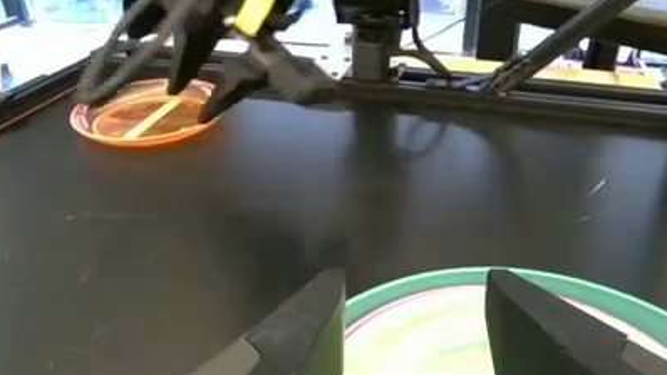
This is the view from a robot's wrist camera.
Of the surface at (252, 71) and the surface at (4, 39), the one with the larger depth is the surface at (4, 39).
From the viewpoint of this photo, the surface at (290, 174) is 50 cm away.
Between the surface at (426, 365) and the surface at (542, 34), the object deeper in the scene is the surface at (542, 34).
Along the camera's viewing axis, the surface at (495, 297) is 10 cm out.
